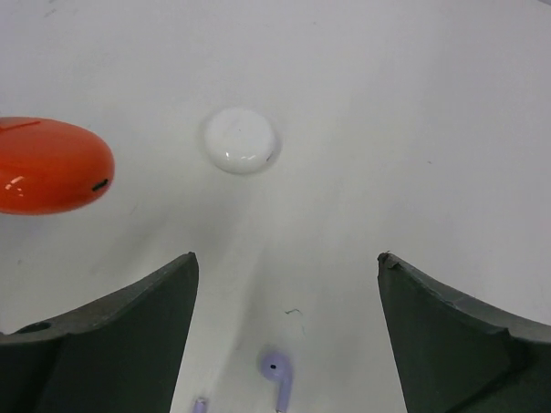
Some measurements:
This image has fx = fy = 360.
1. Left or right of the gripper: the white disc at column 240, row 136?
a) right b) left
b
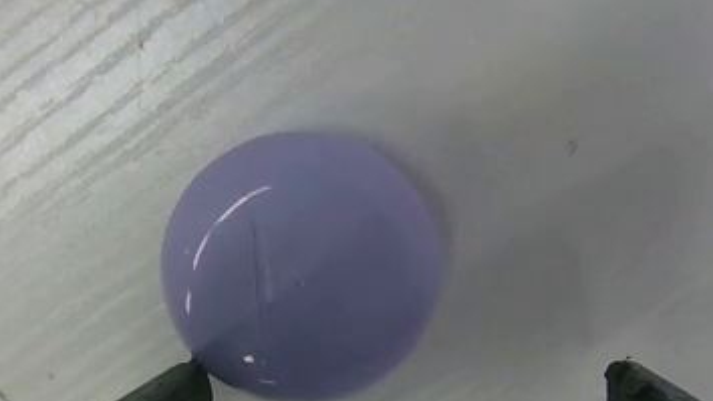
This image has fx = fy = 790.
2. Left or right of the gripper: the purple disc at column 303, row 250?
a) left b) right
a
